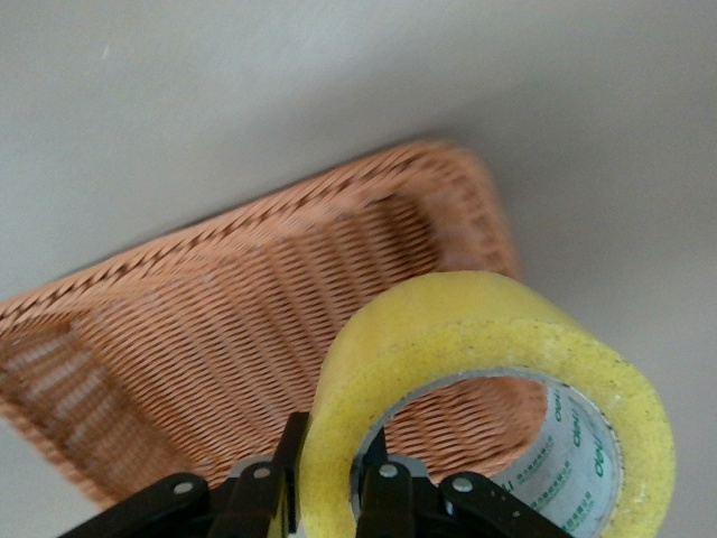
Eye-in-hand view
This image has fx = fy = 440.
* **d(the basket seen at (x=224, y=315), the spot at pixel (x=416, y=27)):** 23.5 centimeters.
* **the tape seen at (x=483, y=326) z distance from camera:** 11.5 centimeters.
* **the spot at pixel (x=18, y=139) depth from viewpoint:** 27.7 centimeters.
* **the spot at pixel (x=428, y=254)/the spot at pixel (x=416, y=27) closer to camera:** The spot at pixel (x=416, y=27).
